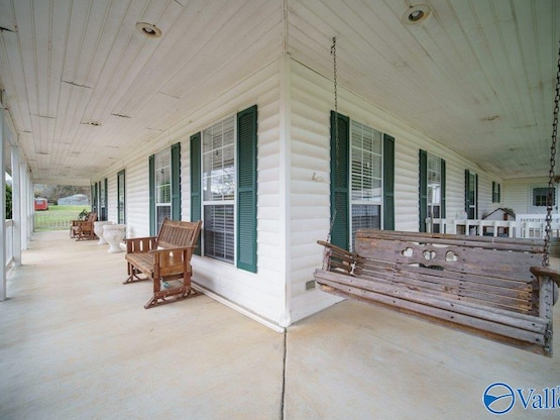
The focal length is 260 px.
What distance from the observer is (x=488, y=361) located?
2205 mm

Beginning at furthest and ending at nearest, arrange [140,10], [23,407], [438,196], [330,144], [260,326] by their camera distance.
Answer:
[438,196], [330,144], [260,326], [140,10], [23,407]

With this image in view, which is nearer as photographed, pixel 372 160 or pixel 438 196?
pixel 372 160

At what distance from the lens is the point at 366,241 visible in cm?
262

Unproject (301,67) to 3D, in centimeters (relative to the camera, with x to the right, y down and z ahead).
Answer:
(24, -161, 296)

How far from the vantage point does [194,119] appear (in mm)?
4453

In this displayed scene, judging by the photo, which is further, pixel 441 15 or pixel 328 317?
pixel 328 317

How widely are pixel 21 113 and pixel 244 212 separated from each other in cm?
462

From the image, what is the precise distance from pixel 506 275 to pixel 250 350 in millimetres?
2117

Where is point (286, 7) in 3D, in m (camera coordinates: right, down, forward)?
(0.05, -1.60, 2.09)

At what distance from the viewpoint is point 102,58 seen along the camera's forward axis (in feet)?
9.37

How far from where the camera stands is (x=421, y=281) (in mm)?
2253

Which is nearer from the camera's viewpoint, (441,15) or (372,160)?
(441,15)

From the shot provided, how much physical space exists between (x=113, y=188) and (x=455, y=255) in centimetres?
1096

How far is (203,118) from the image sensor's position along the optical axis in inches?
165

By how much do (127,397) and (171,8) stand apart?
2.91 metres

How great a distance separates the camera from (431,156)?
612cm

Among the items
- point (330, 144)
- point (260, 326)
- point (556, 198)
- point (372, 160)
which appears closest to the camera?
point (260, 326)

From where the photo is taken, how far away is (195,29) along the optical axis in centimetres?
236

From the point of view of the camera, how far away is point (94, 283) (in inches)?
178

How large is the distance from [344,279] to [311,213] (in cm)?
119

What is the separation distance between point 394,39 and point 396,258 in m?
2.09

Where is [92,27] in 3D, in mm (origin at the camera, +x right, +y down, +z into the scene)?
(-1676, -1628, 2376)
